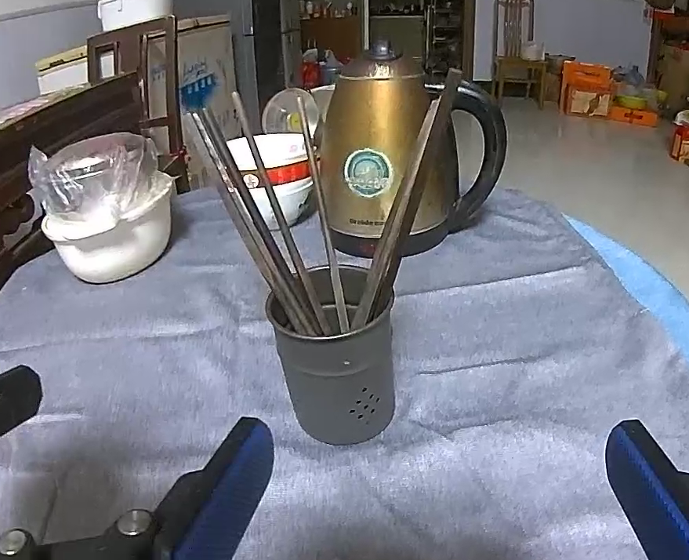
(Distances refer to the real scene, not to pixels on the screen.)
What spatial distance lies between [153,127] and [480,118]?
4.584 ft

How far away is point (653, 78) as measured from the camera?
3.82 m

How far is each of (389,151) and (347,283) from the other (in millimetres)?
202

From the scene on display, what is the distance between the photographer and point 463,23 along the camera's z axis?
4063 millimetres

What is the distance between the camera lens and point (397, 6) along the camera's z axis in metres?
4.36

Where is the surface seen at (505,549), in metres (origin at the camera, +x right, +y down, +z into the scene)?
(0.089, 0.159, 0.240)

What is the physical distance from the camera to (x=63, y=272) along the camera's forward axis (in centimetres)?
58.2

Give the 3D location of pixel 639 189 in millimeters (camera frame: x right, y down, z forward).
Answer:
(1548, -500, 2189)

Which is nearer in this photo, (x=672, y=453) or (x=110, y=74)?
(x=672, y=453)

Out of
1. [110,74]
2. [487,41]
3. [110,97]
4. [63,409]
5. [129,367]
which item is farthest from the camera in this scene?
[487,41]

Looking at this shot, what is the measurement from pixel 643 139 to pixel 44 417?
3817 millimetres

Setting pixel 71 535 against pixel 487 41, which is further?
pixel 487 41

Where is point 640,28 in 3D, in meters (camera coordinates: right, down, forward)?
(2.801, -2.559, 3.633)

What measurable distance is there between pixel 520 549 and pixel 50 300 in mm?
567

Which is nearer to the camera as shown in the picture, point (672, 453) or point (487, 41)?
point (672, 453)

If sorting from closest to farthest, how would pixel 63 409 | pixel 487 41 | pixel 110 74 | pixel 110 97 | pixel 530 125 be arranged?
pixel 63 409 → pixel 110 97 → pixel 110 74 → pixel 530 125 → pixel 487 41

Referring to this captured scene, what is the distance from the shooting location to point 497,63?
3987 millimetres

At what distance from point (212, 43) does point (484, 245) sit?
7.004 ft

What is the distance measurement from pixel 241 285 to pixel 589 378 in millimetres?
356

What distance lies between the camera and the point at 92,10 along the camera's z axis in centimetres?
195.5

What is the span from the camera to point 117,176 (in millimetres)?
494

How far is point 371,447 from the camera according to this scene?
1.029 ft

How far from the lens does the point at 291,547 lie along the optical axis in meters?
0.26
